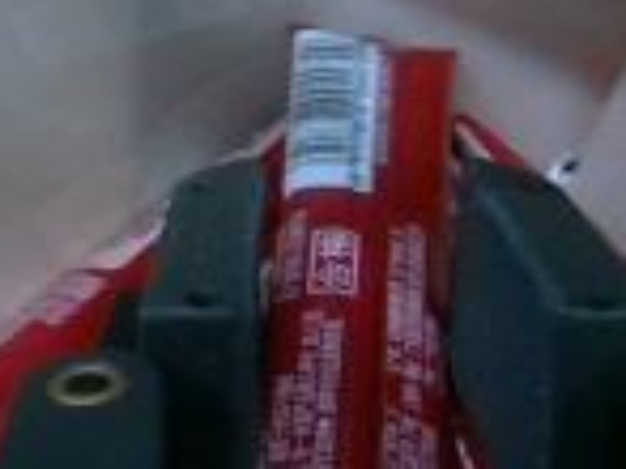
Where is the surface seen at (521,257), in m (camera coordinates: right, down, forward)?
(0.018, 0.002, 0.082)

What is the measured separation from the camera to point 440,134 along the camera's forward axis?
0.389 feet

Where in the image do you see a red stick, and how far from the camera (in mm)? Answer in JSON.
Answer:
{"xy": [334, 330], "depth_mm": 87}

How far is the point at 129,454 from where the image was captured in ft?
0.207

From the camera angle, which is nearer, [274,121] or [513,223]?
[513,223]

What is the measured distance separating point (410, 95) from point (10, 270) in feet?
0.178

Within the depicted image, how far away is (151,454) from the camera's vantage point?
6.3 cm

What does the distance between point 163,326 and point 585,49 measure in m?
0.082

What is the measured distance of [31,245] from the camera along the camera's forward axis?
0.361ft

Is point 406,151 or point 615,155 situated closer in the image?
point 406,151

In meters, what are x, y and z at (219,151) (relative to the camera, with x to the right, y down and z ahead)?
(-0.014, -0.012, 0.133)

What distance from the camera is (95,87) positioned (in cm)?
10.9

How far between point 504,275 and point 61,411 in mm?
41

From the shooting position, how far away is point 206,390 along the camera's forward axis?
7.5 cm

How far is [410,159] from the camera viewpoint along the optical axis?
10.7cm

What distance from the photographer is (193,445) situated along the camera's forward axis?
7.5 centimetres

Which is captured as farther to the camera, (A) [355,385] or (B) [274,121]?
(B) [274,121]

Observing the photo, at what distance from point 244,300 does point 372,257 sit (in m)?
0.021
